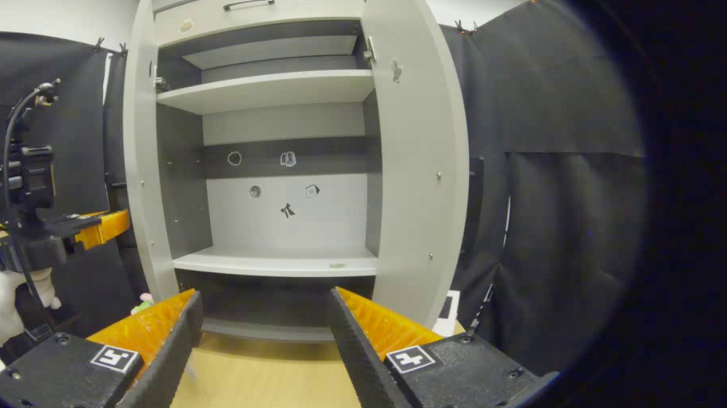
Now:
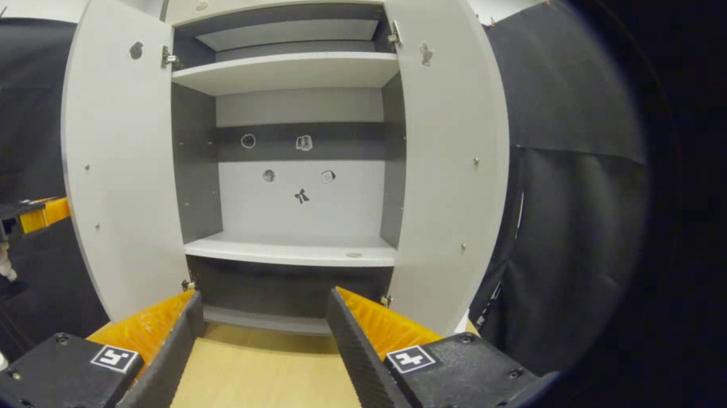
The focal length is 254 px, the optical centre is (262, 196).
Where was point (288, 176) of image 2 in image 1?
[273, 191]
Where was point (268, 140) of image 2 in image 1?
[253, 157]
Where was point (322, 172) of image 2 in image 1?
[306, 187]
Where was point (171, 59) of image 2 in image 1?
[157, 81]
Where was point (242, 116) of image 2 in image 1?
[228, 134]
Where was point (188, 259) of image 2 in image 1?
[178, 272]
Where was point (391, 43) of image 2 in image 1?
[367, 59]
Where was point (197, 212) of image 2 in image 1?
[187, 228]
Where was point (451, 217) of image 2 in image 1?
[420, 229]
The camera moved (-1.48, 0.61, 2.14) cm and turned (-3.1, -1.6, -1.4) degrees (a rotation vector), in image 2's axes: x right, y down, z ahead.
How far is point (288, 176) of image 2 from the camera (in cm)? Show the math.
Same point in image 1: (273, 191)
Lens distortion: small
Without the rotation = (273, 191) rotated by (3.1, 1.6, 1.4) degrees = (280, 178)
Parallax in x = 280 - 288 = -8 px, too small to triangulate
Estimated depth ≈ 59.3 cm
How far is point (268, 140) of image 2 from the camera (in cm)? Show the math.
Same point in image 1: (253, 157)
Lens distortion: too large to triangulate
Estimated depth ≈ 58.0 cm
